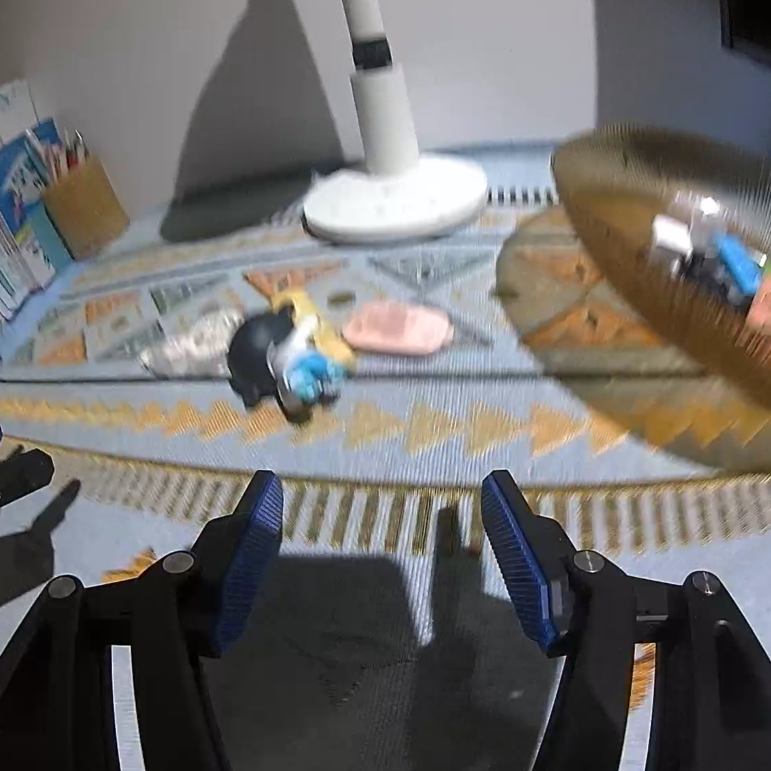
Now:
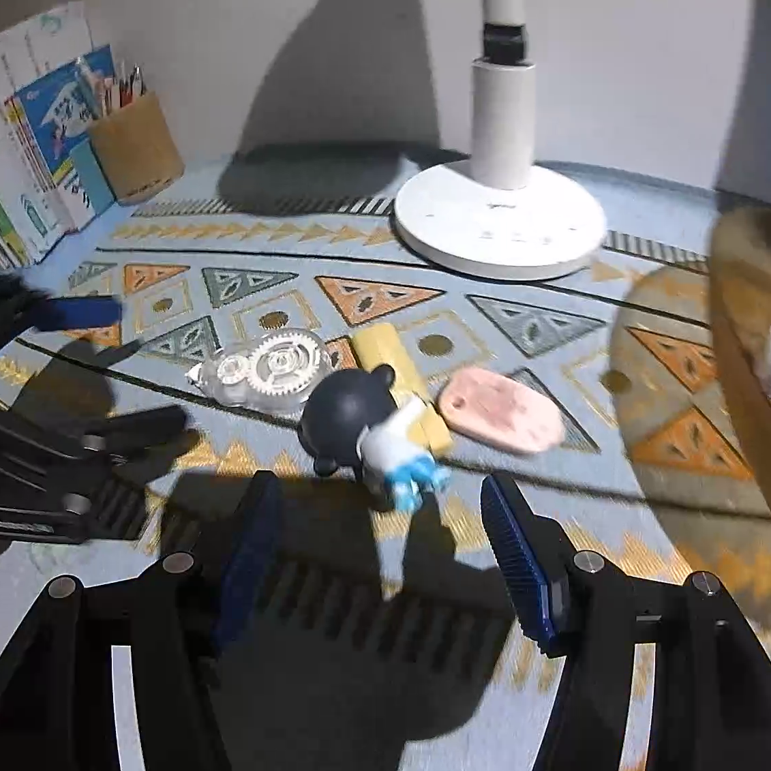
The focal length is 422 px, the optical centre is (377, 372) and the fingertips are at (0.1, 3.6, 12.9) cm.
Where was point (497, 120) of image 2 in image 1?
[376, 118]
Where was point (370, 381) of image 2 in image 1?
[277, 319]
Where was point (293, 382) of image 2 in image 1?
[222, 342]
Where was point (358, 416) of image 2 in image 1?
[266, 342]
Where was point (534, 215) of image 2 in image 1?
[420, 185]
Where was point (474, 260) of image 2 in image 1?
[371, 231]
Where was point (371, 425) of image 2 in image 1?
[275, 342]
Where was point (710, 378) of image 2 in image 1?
[601, 275]
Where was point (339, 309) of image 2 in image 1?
[261, 290]
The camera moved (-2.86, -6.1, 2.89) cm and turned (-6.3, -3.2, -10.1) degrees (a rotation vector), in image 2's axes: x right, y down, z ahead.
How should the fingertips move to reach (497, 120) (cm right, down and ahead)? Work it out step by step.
In image 1: (376, 118)
Lens distortion: significant, but it mostly cancels in the depth
Without the rotation = (376, 118) rotated by (6.3, 3.2, 10.1) degrees = (453, 55)
Disparity in y = 55 − 120 = -65 px
Pixels from centre = 55 − 372 = -317 px
Depth = (focal length × move down − pixels from centre × move ahead) / disparity = (422 × (-6.1) − (-317) × 2.89) / (-65) = (-2574.2 − (-916.13)) / (-65) = -1658.07 / (-65) = 25.5 cm
Right of the camera ≈ 8.6 cm
Down from the camera ≈ -18.1 cm
From the fingertips = (right, down, depth) − fingertips = (8.6, -18.1, 25.5) − (0.1, 3.6, 12.9) = (8.5, -21.7, 12.6) cm
If I closed now, would that point be between the fingertips? no
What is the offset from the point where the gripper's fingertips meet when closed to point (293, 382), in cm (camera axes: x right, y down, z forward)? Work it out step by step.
In image 1: (222, 342)
Lens distortion: small
Without the rotation = (222, 342) rotated by (6.3, 3.2, 10.1) degrees = (257, 271)
Disparity in y = 271 − 382 = -111 px
Pixels from centre = 271 − 372 = -101 px
Depth = (focal length × move down − pixels from centre × move ahead) / disparity = (422 × (-6.1) − (-101) × 2.89) / (-111) = (-2574.2 − (-291.89)) / (-111) = -2282.31 / (-111) = 20.6 cm
Right of the camera = (x − centre x) × depth / focal length = (293 − 377) × 20.6 / 422 = -4.1 cm
Down from the camera = (y − centre y) × depth / focal length = (382 − 372) × 20.6 / 422 = 0.5 cm
From the fingertips = (right, down, depth) − fingertips = (-4.1, 0.5, 20.6) − (0.1, 3.6, 12.9) = (-4.2, -3.1, 7.7) cm
If I closed now, would that point be between the fingertips? no
